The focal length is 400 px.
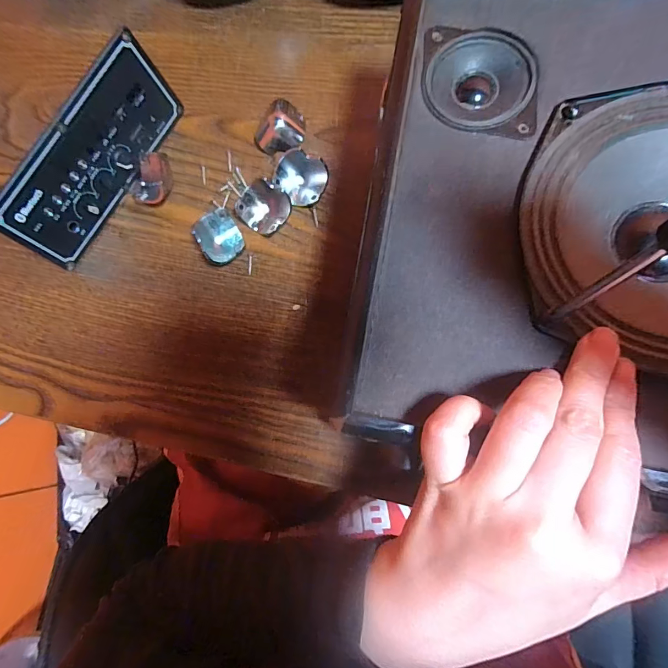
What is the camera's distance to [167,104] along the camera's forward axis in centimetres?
29.4

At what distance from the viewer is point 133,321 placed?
0.28m

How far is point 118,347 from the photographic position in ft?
0.90

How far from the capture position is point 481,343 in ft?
0.59

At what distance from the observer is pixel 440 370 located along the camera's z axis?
178 mm

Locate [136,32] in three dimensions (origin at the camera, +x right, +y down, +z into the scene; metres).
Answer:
(-0.158, -0.238, 0.323)

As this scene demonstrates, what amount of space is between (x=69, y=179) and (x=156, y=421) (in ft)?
0.56

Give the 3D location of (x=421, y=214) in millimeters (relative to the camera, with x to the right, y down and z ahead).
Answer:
(39, -53, 193)

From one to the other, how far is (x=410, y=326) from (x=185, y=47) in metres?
0.30

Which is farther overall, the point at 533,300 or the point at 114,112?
the point at 114,112

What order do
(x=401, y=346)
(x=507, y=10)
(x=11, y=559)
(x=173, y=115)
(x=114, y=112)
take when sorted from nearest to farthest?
1. (x=401, y=346)
2. (x=507, y=10)
3. (x=114, y=112)
4. (x=173, y=115)
5. (x=11, y=559)

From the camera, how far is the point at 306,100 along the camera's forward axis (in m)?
0.31

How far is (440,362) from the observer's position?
7.03 inches

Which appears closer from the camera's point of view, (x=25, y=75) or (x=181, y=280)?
(x=181, y=280)

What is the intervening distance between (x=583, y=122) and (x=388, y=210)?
0.303 feet

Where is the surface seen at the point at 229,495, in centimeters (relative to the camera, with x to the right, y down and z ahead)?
(-10.5, 16.2, 38.5)

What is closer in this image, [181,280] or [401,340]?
[401,340]

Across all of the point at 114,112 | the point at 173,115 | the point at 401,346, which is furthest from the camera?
the point at 173,115

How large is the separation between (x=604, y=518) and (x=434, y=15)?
0.759 ft

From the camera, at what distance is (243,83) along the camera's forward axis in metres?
0.31

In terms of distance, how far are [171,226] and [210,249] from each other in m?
0.04

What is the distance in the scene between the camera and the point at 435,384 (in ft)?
0.58
